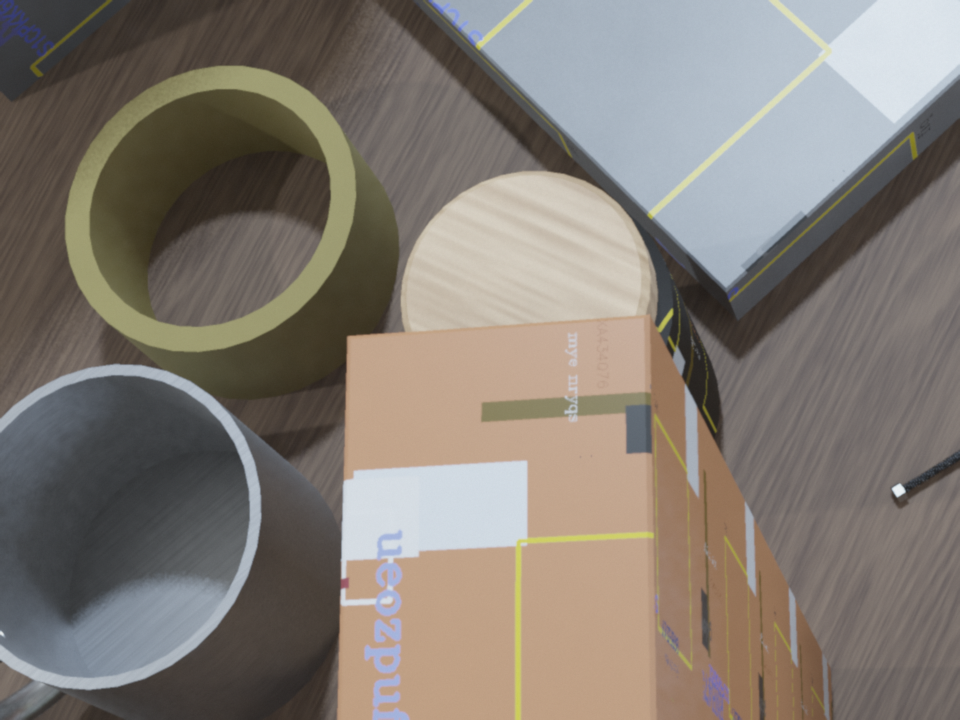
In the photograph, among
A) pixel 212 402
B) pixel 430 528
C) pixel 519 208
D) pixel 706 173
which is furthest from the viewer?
pixel 706 173

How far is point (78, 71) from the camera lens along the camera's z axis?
2.529 ft

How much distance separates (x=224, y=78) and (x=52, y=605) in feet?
0.55

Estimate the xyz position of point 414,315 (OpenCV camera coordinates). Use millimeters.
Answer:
(-17, -11, 590)

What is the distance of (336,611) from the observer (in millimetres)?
684

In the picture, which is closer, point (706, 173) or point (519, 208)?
point (519, 208)

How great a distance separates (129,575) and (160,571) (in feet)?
0.03

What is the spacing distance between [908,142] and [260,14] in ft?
0.72

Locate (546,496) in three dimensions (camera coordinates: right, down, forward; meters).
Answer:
(0.010, 0.021, 0.363)

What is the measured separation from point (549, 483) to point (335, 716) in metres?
0.33

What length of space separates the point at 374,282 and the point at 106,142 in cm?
9.2

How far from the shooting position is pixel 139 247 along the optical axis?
0.73 m

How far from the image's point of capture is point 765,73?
683 mm

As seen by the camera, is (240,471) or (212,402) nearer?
(212,402)

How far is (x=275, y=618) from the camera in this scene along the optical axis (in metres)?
0.64

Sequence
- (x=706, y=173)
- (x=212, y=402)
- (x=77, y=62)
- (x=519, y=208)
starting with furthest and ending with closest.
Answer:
(x=77, y=62)
(x=706, y=173)
(x=212, y=402)
(x=519, y=208)

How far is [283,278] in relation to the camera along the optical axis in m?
0.73

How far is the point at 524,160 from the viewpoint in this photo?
0.72m

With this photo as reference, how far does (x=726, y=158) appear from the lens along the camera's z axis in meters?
0.68

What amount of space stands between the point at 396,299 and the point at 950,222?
0.17 metres

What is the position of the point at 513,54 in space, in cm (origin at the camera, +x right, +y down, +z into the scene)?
(1.0, -9.3, 70.4)

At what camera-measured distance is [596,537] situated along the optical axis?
0.36 metres

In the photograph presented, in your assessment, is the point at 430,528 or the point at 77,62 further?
the point at 77,62
